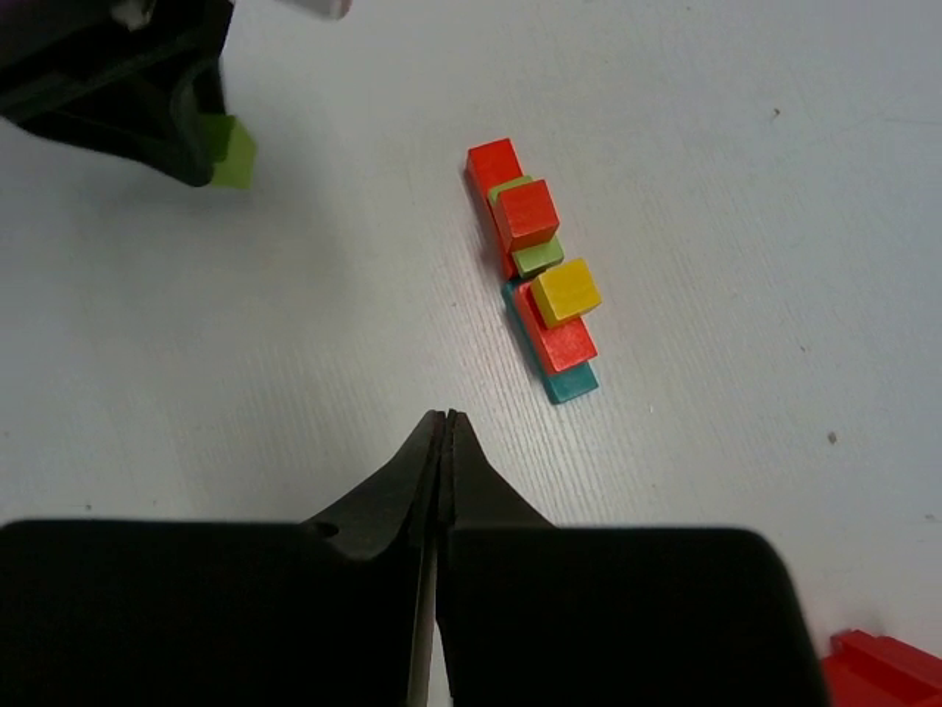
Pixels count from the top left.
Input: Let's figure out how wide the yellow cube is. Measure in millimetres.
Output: 29 millimeters.
